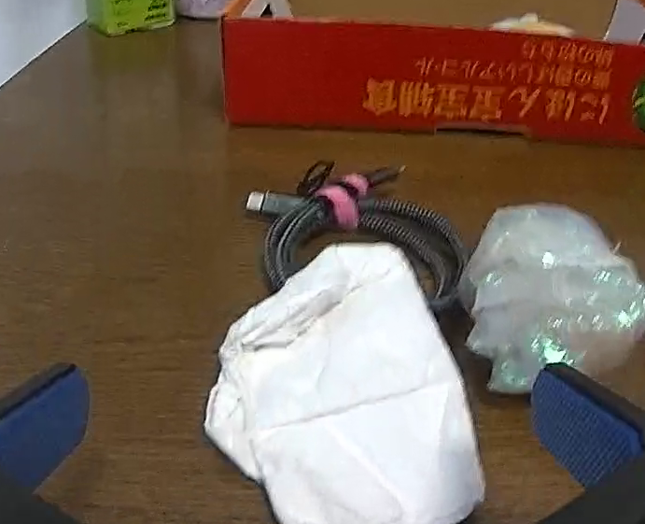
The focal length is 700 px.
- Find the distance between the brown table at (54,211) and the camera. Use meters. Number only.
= 0.341
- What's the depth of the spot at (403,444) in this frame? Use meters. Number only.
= 0.201
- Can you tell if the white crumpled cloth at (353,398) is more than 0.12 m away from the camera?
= Yes
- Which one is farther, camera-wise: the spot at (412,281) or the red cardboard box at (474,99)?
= red cardboard box at (474,99)
